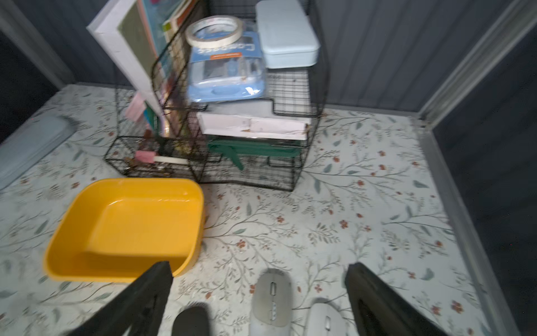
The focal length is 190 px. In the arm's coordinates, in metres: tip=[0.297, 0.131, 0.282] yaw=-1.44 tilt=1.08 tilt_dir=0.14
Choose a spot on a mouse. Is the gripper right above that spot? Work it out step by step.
Mouse: at (271, 300)
Where the gripper would land: (265, 296)
Gap right in the picture ≈ 0.011 m
Gap up in the picture ≈ -0.003 m
Picture right, in the arm's axes = (cos(yaw), sin(yaw)) = (cos(-1.44), sin(-1.44)) = (0.130, -0.991)
Picture up, in the arm's axes = (-sin(yaw), cos(yaw)) = (0.991, 0.130)
Move = gap right × picture right + gap up × picture up = 0.011 × (0.130, -0.991) + (-0.003) × (0.991, 0.130) = (-0.002, -0.011) m
Goal = tip + move = (0.297, 0.131) + (-0.002, -0.011) = (0.295, 0.120) m
Length of the move = √((-0.002)² + (-0.011)²) = 0.011 m
Lined up (within 0.02 m)? 0.011 < 0.02, so yes
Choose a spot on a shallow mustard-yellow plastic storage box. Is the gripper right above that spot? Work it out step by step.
Shallow mustard-yellow plastic storage box: at (131, 223)
Where the gripper would land: (265, 296)
Gap right in the picture ≈ -0.273 m
Gap up in the picture ≈ 0.116 m
Picture right, in the arm's axes = (cos(yaw), sin(yaw)) = (cos(-1.44), sin(-1.44)) = (0.130, -0.991)
Picture up, in the arm's axes = (-sin(yaw), cos(yaw)) = (0.991, 0.130)
Move = gap right × picture right + gap up × picture up = -0.273 × (0.130, -0.991) + 0.116 × (0.991, 0.130) = (0.079, 0.286) m
Goal = tip + move = (0.297, 0.131) + (0.079, 0.286) = (0.376, 0.417) m
Length of the move = √(0.079² + 0.286²) = 0.297 m
Lined up (within 0.02 m)? 0.297 ≥ 0.02, so no
